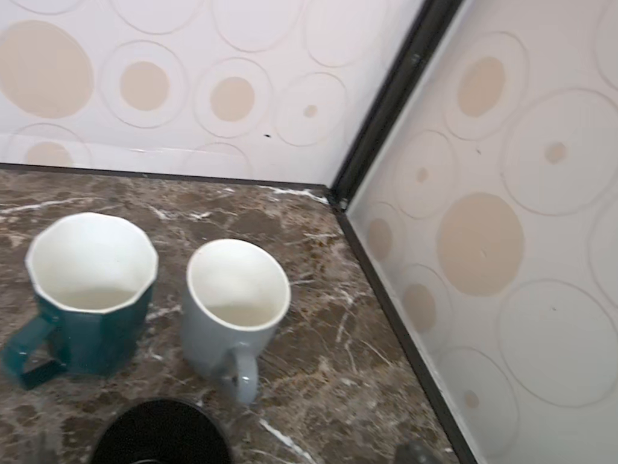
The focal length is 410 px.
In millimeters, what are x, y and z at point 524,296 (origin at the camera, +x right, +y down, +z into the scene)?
(198, 58, 435)

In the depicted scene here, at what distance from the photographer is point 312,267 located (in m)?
0.497

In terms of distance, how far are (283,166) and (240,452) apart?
0.390 m

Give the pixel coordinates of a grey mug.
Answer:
(234,314)

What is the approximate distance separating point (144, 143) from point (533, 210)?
43.7 centimetres

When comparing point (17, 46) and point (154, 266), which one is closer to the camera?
point (154, 266)

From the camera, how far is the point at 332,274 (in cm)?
50.0

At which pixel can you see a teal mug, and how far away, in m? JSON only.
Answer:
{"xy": [90, 314], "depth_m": 0.224}

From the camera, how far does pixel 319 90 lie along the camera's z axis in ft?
1.798

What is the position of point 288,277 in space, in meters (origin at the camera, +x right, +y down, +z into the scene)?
(-0.027, 0.049, 0.471)

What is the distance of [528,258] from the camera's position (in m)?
0.434

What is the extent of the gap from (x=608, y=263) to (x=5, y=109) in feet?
1.989

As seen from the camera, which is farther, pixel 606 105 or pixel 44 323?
pixel 606 105

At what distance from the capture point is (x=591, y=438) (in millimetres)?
385

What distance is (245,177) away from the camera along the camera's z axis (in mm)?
601

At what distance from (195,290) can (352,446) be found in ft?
0.619

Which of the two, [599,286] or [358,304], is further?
[358,304]

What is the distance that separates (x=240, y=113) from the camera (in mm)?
529

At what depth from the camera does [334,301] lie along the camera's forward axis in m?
0.473
